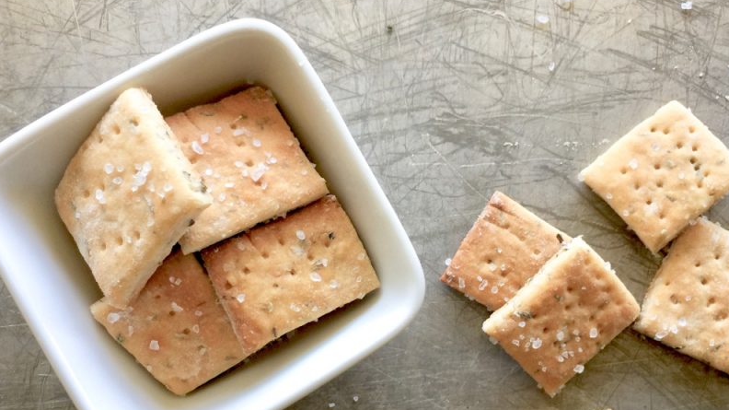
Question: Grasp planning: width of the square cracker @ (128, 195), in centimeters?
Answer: It measures about 4.0 centimeters.

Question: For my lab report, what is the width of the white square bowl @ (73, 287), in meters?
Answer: 0.106 meters

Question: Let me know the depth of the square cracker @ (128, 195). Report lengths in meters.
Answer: Maybe 0.299 meters.

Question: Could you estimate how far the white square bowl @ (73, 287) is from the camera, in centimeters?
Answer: It's roughly 31.6 centimeters from the lens.

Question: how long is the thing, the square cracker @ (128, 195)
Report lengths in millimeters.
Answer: It measures roughly 57 millimeters.

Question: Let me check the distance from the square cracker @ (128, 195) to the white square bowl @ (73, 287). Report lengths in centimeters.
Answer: About 3.6 centimeters.

